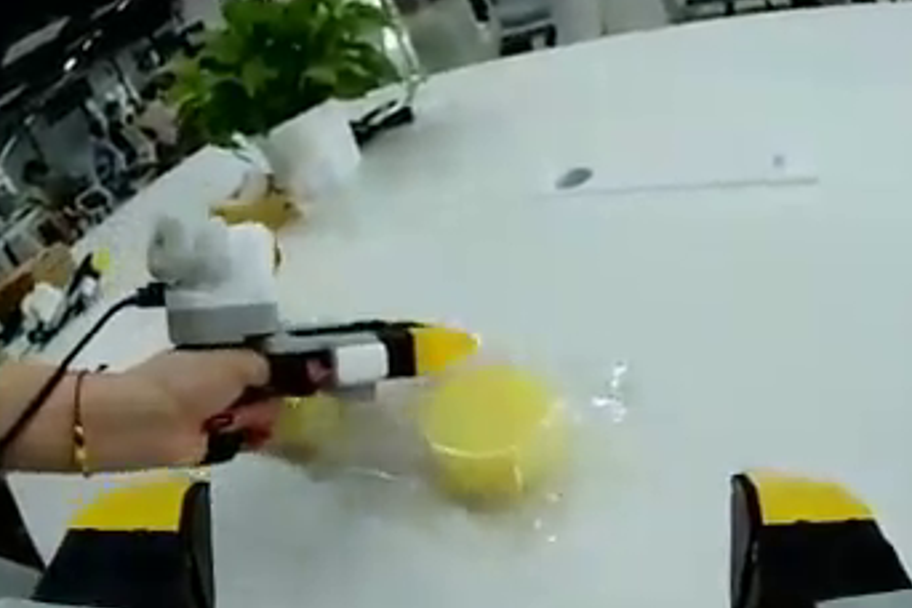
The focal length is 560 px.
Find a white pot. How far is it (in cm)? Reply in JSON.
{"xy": [310, 153], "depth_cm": 82.4}
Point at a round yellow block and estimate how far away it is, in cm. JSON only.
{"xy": [494, 422], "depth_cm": 29.2}
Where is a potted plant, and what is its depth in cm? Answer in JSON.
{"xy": [268, 81], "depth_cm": 71.2}
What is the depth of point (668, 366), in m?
0.326
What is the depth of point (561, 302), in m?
0.420
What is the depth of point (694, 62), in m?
0.767
